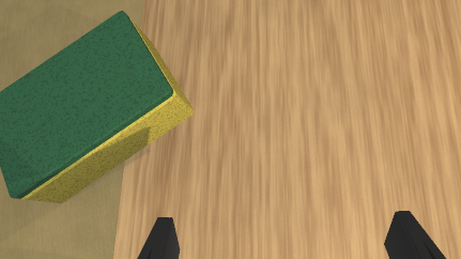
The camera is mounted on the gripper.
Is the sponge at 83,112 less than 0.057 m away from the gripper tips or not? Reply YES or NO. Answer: NO.
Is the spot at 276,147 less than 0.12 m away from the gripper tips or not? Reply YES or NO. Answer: YES.
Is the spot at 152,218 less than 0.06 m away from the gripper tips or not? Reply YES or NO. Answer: NO.
